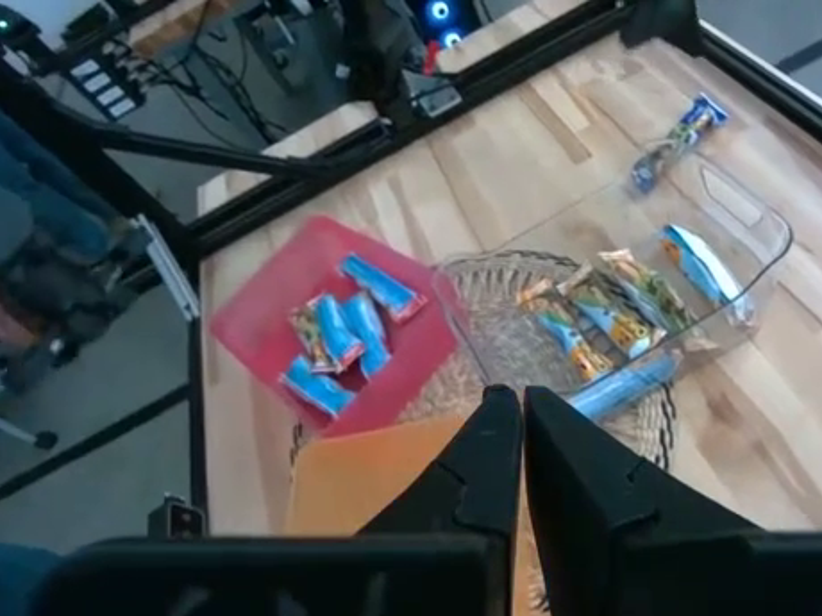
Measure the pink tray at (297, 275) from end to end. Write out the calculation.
Actual span ≈ 19.9 cm
Endpoints: (277, 393), (411, 260)
Span in pixels = √((411 - 277)² + (393 - 260)²) = 189 px
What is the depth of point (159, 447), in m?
1.835
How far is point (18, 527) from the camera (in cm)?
185.6
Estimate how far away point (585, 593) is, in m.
0.070
